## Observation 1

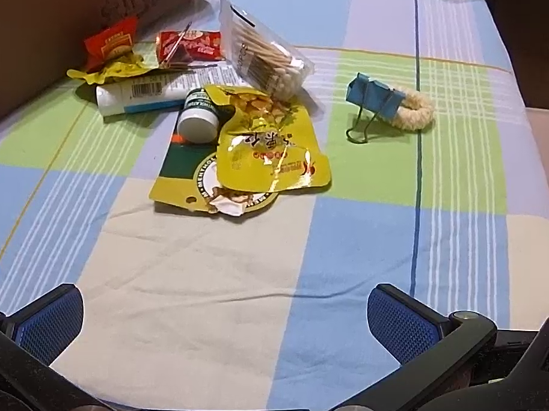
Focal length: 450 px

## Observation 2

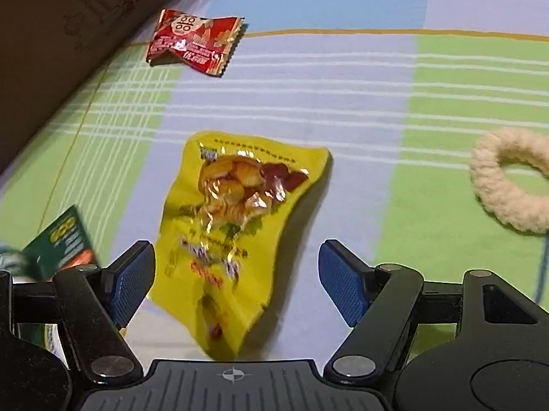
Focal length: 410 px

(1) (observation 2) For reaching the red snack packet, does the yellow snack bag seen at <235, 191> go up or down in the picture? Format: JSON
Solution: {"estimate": "up"}
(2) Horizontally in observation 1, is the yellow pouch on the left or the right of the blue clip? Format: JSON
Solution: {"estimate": "left"}
